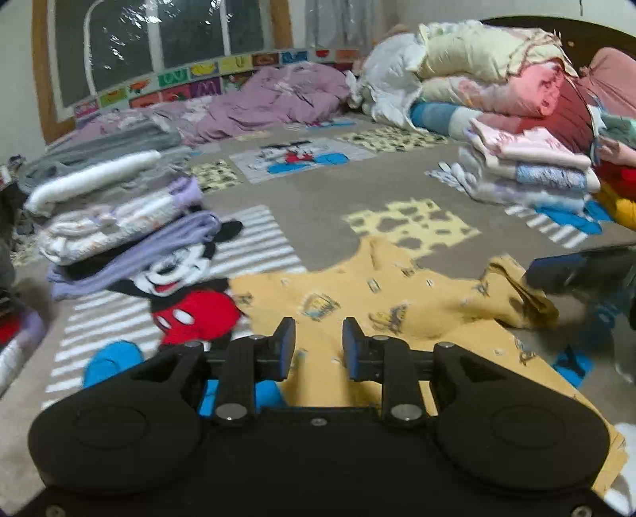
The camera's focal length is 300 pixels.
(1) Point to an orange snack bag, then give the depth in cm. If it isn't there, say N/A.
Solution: N/A
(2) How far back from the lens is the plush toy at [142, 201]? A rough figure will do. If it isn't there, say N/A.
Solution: N/A
